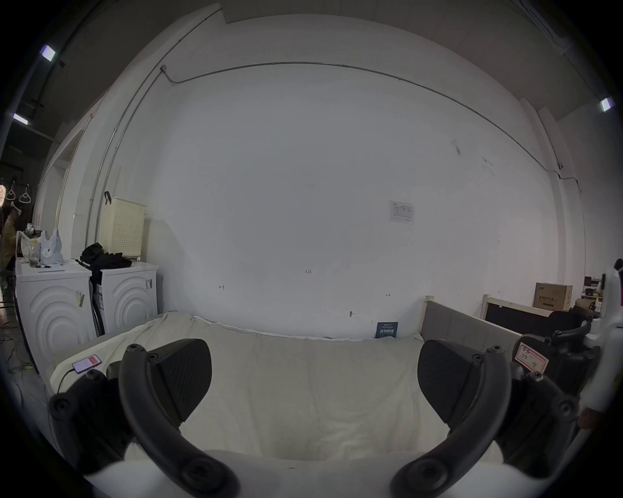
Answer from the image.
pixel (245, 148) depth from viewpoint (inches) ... 51
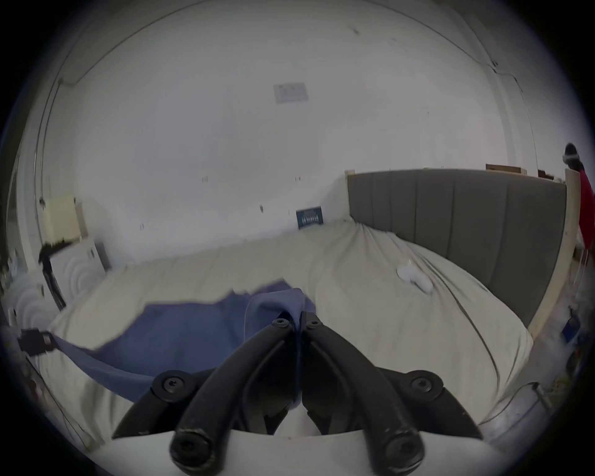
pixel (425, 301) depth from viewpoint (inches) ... 13
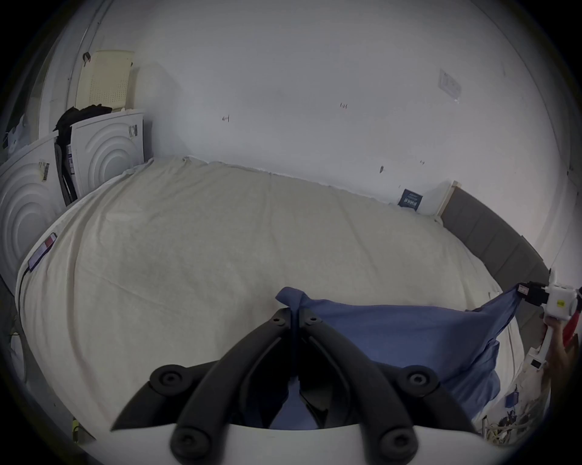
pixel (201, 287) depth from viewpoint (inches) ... 11
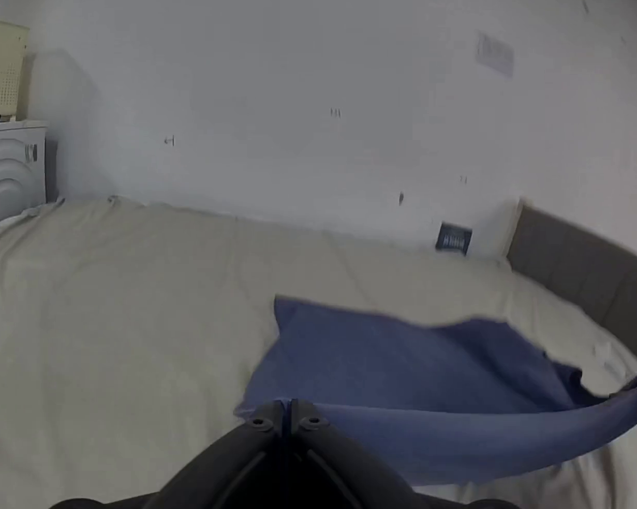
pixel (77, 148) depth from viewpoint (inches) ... 39
